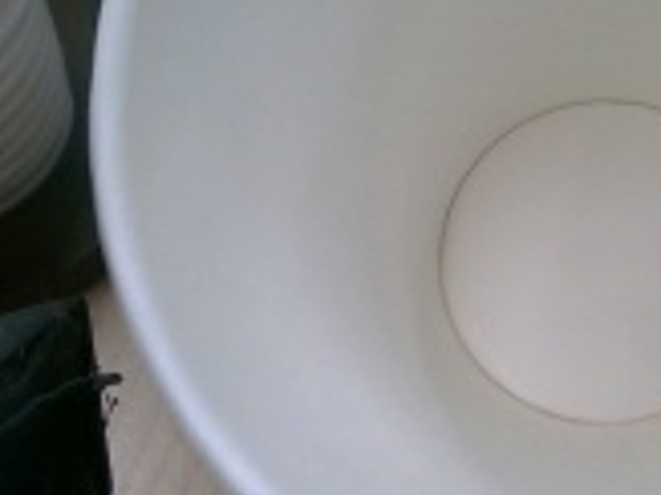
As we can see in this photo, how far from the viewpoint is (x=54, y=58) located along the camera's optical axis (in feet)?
0.698

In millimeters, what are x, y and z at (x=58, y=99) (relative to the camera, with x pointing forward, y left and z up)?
(219, 62, 34)

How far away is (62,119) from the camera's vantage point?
0.729 feet

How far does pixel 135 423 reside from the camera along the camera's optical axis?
20.4cm

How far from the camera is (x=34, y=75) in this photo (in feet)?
0.668

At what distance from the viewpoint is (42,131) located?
0.213m

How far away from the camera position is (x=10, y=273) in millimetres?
210

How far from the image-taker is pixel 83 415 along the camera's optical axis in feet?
0.276

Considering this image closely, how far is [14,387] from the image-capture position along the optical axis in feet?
0.256

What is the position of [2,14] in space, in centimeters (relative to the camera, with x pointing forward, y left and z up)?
(18.7, 6.4, 4.6)

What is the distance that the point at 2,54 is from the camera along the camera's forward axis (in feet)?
0.621
